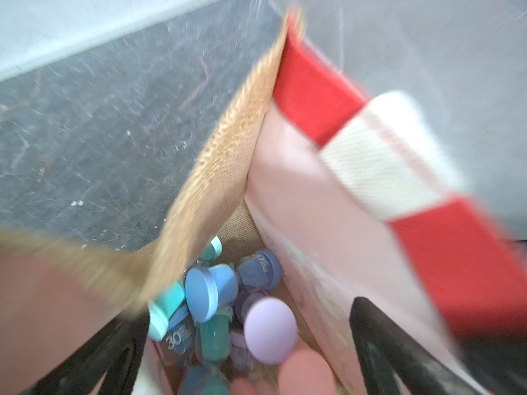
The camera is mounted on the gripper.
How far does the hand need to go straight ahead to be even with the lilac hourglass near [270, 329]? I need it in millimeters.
48
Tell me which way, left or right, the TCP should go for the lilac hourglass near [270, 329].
right
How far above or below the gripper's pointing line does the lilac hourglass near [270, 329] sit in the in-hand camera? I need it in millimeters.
86 down
